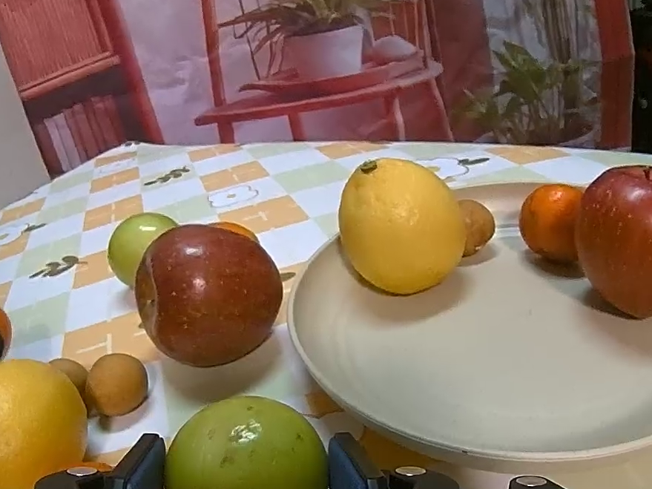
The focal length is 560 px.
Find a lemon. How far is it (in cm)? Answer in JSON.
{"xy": [402, 228], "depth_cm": 22.0}
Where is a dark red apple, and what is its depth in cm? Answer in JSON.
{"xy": [644, 222], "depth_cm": 16.1}
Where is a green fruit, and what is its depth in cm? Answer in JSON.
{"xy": [245, 466], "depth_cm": 12.6}
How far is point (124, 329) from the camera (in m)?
0.30
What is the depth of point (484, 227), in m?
0.25
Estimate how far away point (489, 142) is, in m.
0.99
